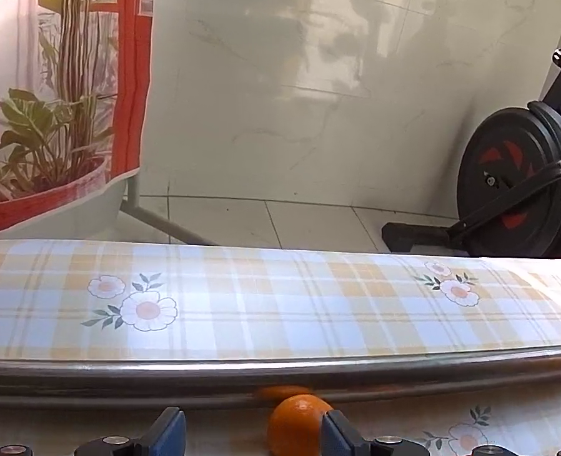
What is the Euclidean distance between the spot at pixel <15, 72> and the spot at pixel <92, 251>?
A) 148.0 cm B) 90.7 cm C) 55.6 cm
C
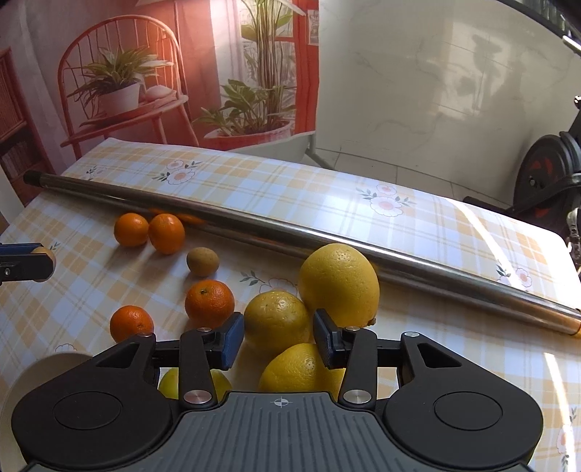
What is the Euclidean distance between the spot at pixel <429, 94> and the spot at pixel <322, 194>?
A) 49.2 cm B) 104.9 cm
B
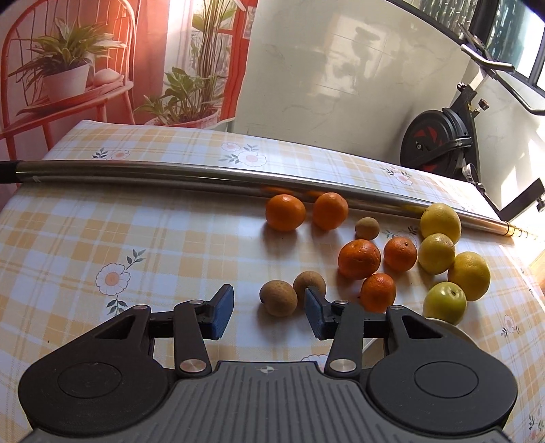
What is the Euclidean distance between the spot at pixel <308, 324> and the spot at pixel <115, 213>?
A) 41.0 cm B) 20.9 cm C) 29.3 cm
B
